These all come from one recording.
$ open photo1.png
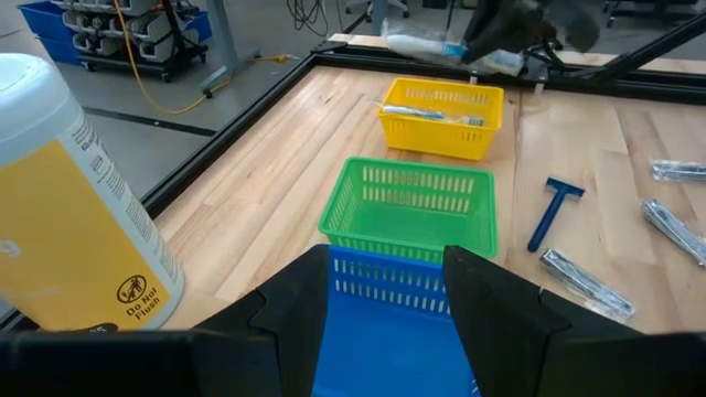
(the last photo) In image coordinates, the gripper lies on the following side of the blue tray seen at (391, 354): left.
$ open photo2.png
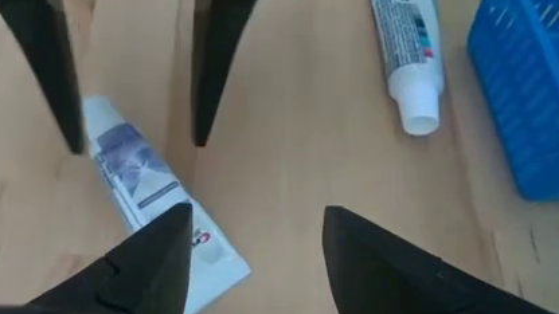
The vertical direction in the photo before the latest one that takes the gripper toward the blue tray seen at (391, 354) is down.
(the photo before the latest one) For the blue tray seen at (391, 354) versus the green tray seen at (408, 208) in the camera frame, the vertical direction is down.
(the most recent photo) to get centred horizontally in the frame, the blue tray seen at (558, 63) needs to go left.
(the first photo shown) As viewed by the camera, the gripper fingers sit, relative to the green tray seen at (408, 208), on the left.
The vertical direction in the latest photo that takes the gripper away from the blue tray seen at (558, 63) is down.
